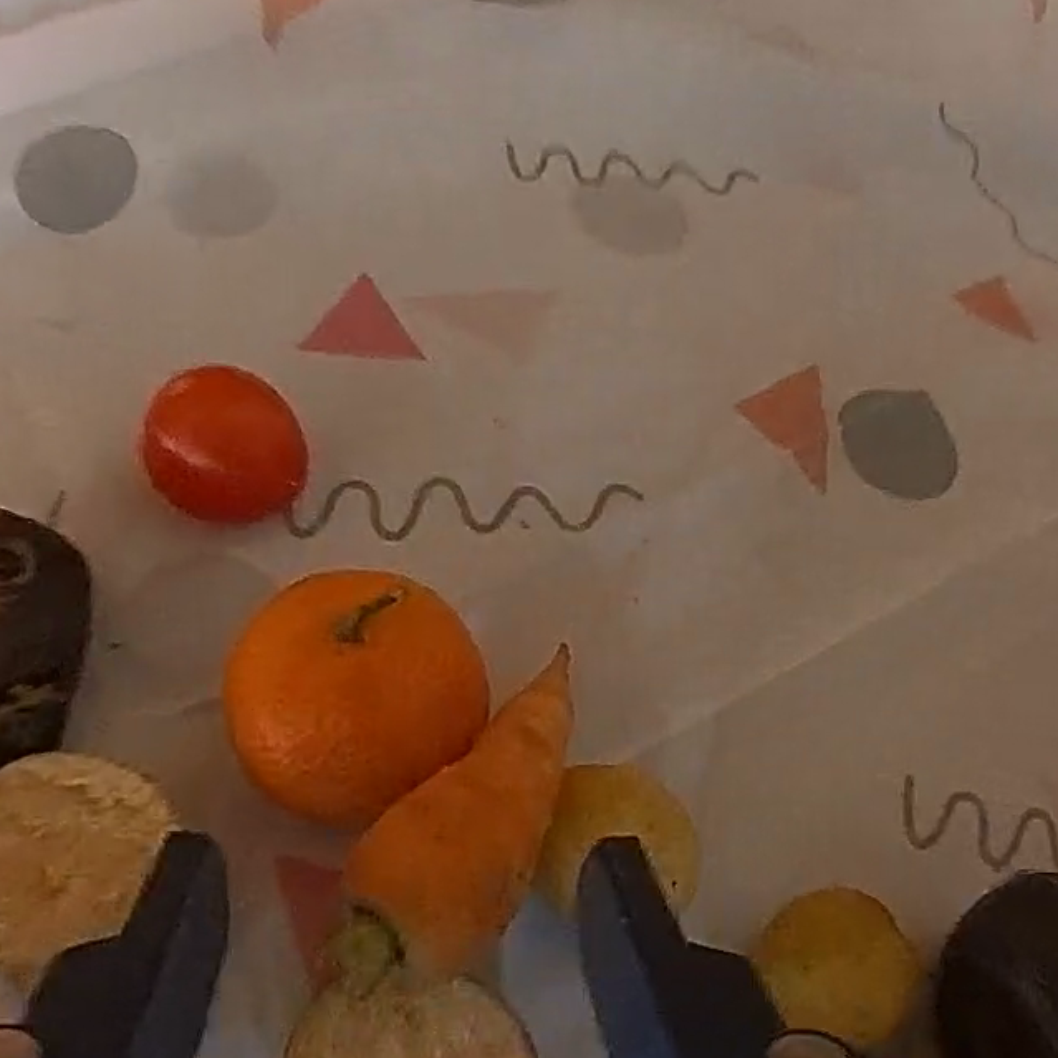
**Question:** the carrot located at column 437, row 876, width
Answer in cm.
**Answer:** 1.9

**Question:** Please report the distance between the lens and the carrot located at column 437, row 876. Answer in cm.
**Answer:** 12.2

